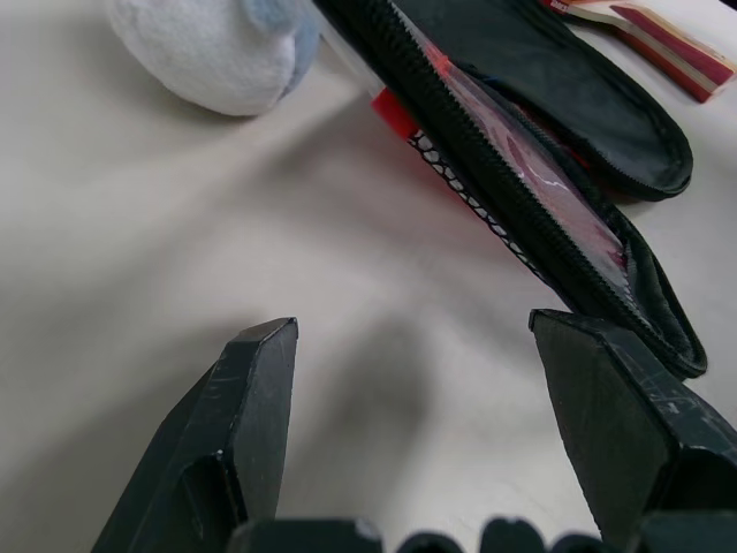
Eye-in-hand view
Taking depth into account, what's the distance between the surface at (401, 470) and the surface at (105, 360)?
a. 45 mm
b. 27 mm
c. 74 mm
c
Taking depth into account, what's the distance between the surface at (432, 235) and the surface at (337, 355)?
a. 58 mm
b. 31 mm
a
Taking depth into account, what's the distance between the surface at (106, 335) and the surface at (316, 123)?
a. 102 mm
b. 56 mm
a
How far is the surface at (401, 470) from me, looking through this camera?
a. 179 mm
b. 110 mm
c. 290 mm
b
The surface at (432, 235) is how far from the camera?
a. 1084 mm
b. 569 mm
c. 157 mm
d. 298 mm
c
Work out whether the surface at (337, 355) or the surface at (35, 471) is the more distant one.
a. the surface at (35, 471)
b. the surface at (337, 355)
b
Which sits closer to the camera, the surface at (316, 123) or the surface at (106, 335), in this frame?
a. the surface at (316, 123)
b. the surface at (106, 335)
b
